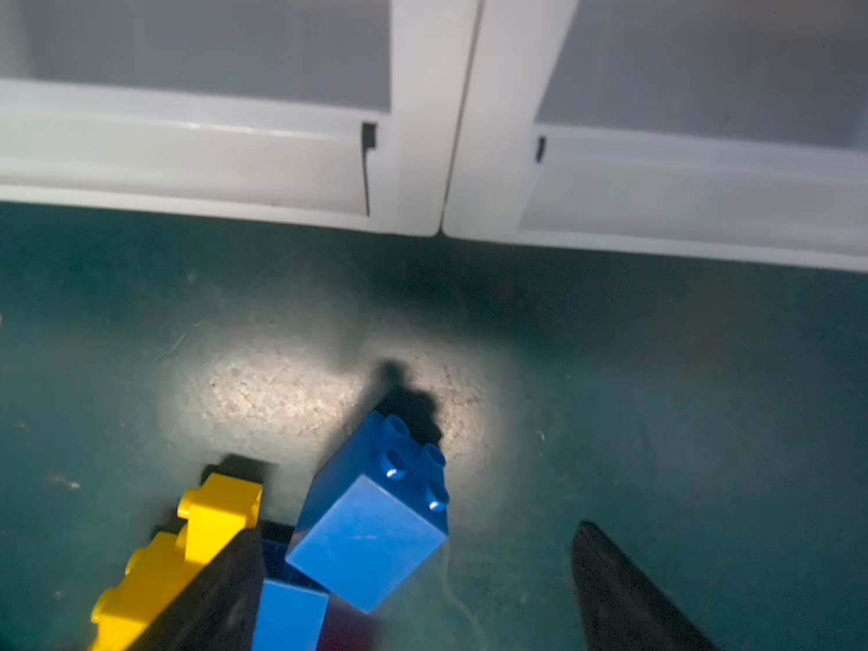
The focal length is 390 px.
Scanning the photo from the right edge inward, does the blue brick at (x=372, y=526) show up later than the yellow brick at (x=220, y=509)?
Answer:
no
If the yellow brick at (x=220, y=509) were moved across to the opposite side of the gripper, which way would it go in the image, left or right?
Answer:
right
